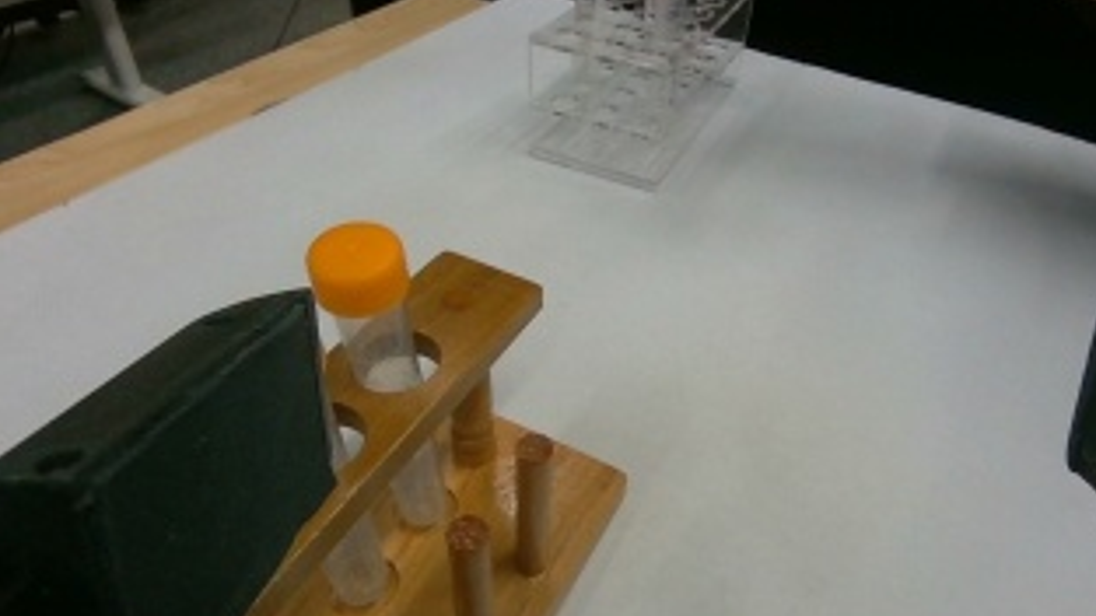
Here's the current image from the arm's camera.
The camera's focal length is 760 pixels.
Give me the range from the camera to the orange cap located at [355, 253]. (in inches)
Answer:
Around 6.5 inches.
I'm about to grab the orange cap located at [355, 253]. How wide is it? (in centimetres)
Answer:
Around 1.9 centimetres.
